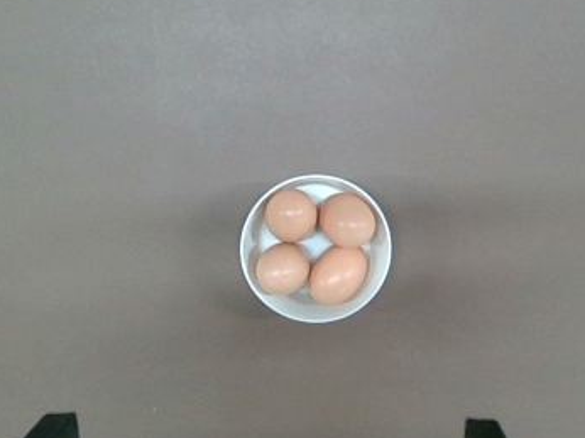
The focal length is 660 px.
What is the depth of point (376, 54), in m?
0.542
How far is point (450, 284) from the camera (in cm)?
57.1
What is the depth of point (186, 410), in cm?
57.9
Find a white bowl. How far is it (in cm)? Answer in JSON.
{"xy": [300, 308], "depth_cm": 52.7}
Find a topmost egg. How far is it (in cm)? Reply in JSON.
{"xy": [291, 212], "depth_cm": 50.5}
